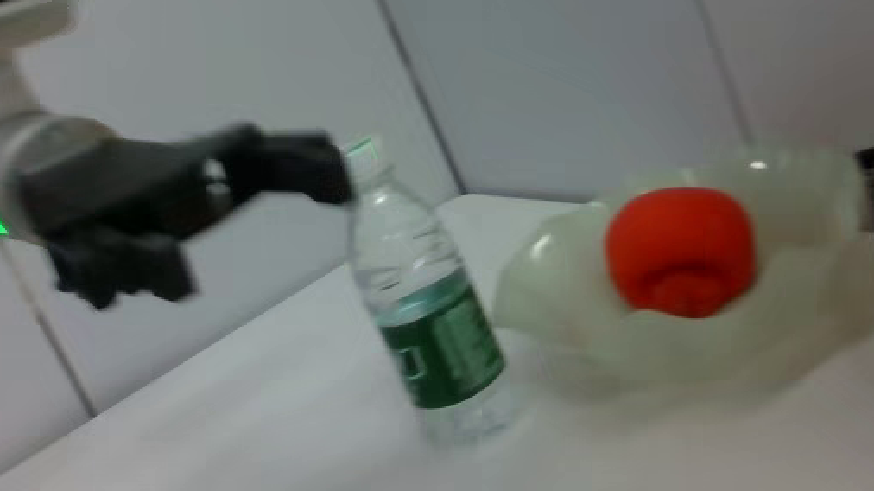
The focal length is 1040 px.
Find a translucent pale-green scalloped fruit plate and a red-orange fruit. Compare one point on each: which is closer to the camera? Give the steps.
Translucent pale-green scalloped fruit plate: pixel (804, 306), depth ≈ 53.5 cm
Red-orange fruit: pixel (681, 251), depth ≈ 60.2 cm
Comparison: 53.5 < 60.2
Closer to the camera: translucent pale-green scalloped fruit plate
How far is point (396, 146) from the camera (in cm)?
103.9
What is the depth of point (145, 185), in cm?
42.7
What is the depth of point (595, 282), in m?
0.653
